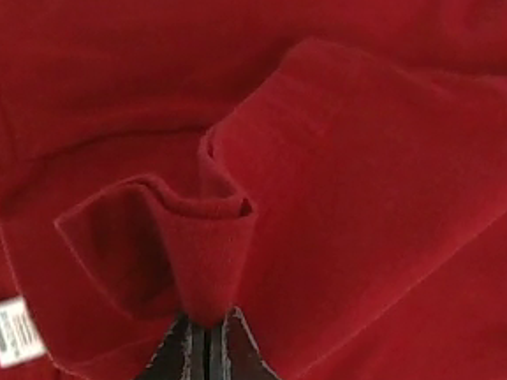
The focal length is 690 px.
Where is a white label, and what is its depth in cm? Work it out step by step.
Position in the image: (13, 331)
Opposite edges: (1, 303), (25, 362)
Size in the image = sqrt((25 - 1)^2 + (362 - 303)^2) = 64 px
True size: about 2.7 cm
Depth = focal length * true size / size in the image = 690 * 2.7 / 64 = 29.1 cm
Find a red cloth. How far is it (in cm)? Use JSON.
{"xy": [384, 229], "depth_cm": 21.0}
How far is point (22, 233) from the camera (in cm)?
26.2
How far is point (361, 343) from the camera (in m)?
0.316
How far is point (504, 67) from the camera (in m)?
0.305
